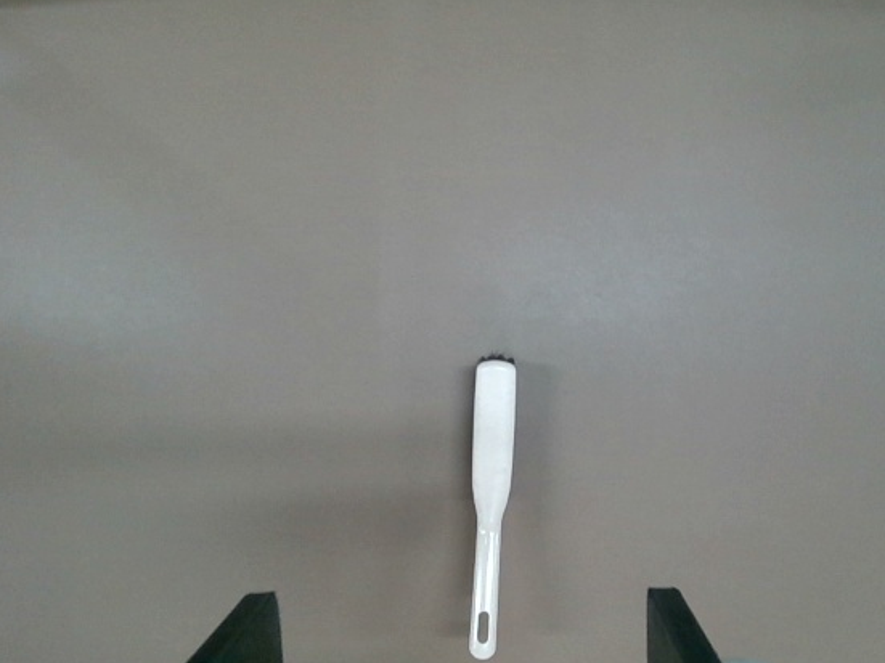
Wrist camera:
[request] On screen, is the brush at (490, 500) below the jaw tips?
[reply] no
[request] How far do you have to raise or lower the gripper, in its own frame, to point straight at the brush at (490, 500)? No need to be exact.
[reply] down: 11 centimeters
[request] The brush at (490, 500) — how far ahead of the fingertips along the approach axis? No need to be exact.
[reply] approx. 42 centimeters
